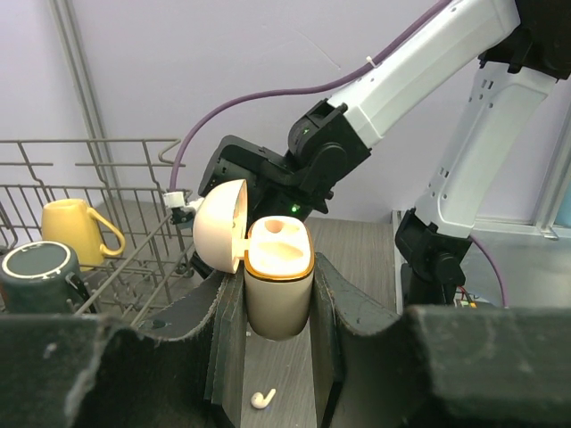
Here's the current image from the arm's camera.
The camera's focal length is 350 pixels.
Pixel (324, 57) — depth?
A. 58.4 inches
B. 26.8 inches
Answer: B
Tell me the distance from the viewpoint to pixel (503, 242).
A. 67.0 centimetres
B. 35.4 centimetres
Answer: A
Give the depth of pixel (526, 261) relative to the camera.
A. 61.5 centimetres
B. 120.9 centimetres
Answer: A
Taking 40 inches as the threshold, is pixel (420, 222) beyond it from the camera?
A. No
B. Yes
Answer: A
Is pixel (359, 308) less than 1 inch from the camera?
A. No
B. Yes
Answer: A
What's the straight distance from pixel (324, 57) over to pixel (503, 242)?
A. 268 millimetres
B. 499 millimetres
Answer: B
